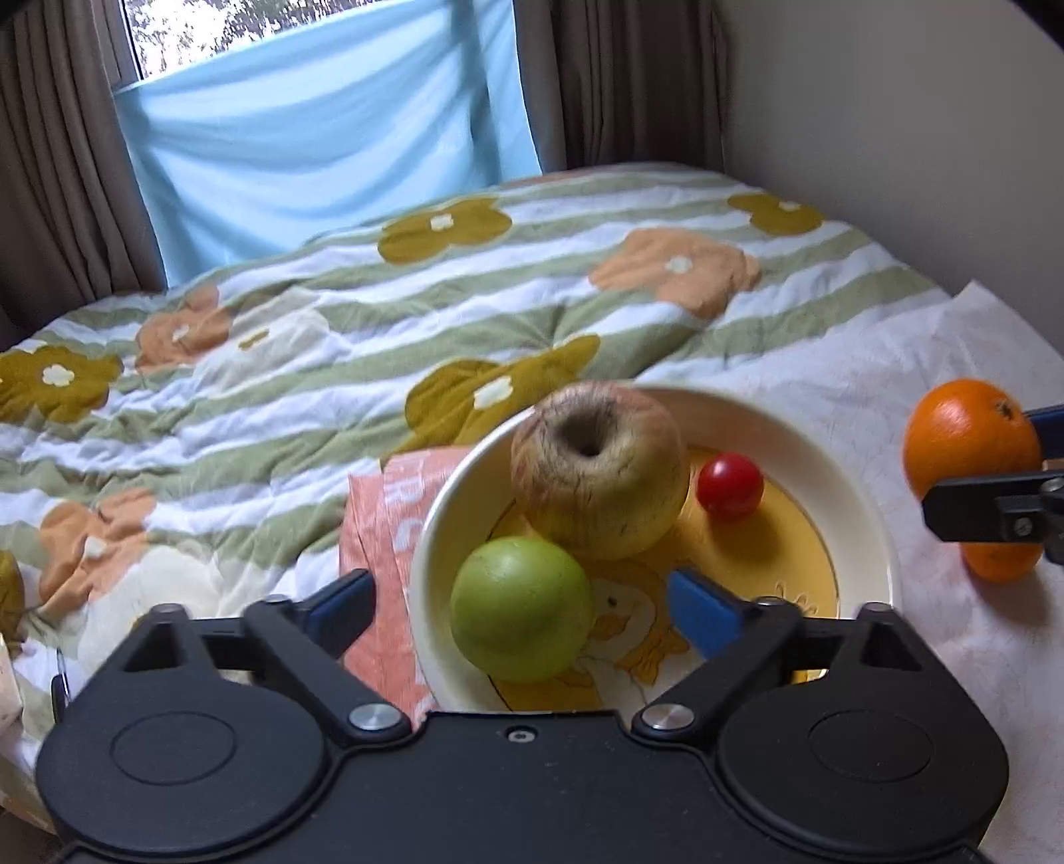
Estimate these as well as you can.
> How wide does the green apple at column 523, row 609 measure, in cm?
The green apple at column 523, row 609: about 4.7 cm.
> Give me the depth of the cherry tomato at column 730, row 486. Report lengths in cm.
20.5 cm.
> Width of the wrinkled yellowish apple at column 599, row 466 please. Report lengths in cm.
Best guess: 7.0 cm.
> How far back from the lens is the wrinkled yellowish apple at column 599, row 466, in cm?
The wrinkled yellowish apple at column 599, row 466 sits about 17.6 cm away.
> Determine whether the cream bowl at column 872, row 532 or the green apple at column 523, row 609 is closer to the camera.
That would be the green apple.
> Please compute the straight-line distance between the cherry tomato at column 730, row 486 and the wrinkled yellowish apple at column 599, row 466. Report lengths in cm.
7.1 cm
